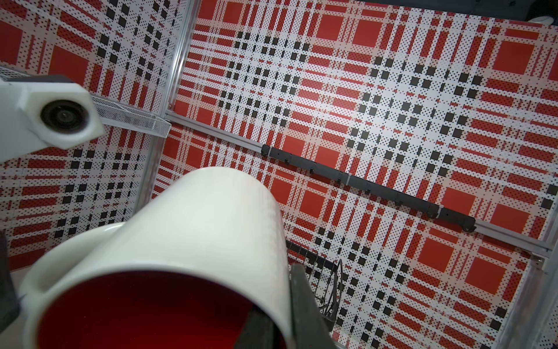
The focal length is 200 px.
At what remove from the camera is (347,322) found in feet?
2.024

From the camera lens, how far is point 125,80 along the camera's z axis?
0.623 m

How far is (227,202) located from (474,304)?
747 mm

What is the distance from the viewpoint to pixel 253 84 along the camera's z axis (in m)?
0.683

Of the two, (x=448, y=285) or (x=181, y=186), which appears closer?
(x=181, y=186)

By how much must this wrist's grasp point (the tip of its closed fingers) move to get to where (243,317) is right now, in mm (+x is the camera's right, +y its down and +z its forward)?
(-23, 32, 23)

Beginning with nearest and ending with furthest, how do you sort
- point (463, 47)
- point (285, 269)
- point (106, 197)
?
point (285, 269), point (463, 47), point (106, 197)

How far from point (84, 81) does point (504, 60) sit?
3.627ft

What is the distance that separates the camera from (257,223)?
0.088m

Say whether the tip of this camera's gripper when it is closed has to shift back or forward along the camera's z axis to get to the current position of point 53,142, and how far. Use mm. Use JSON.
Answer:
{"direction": "forward", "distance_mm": 29}

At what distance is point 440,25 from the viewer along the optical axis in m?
0.531

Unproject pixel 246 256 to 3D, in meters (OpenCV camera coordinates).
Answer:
(-0.012, 0.028, 0.067)

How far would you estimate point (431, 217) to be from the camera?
50.6 centimetres

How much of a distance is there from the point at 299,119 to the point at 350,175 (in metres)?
0.233

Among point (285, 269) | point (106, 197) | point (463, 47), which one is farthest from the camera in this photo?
point (106, 197)

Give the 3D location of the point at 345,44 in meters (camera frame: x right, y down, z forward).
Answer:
(0.194, -0.360, 0.598)

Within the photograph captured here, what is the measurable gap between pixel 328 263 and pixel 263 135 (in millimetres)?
419

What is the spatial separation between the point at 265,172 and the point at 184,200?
1.955 ft

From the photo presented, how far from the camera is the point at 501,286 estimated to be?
1.620 feet

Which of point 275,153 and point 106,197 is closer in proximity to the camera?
point 275,153

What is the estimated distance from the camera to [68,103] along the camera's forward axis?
0.123 m

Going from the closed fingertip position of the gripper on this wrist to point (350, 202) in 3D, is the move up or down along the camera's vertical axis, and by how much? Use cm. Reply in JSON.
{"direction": "down", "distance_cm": 4.1}

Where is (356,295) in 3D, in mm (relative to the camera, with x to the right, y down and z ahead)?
(229, 364, 608)

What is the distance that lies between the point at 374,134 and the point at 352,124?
0.068 m

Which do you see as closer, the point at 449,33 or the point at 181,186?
the point at 181,186

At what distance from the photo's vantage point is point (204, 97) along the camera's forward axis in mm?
738

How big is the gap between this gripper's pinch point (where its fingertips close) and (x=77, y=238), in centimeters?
10.3
